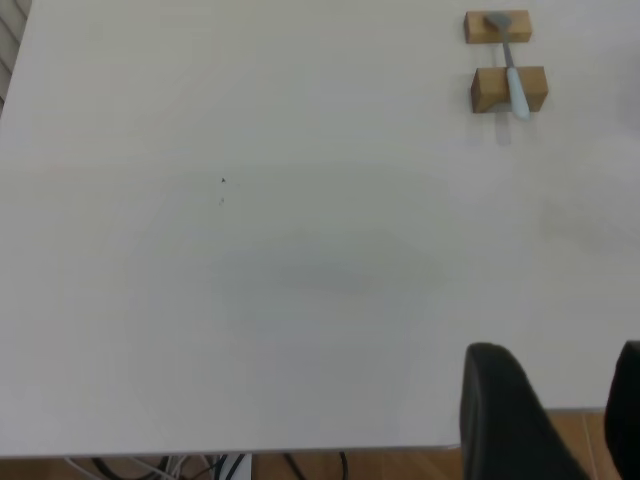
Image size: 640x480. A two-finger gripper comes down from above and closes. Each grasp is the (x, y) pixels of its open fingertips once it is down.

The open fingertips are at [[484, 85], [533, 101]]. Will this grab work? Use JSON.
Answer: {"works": false, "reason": "too_narrow"}

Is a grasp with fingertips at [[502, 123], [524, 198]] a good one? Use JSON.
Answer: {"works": false, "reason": "finger_hits_object"}

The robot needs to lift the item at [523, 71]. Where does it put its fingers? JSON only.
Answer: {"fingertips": [[457, 95], [547, 121]]}

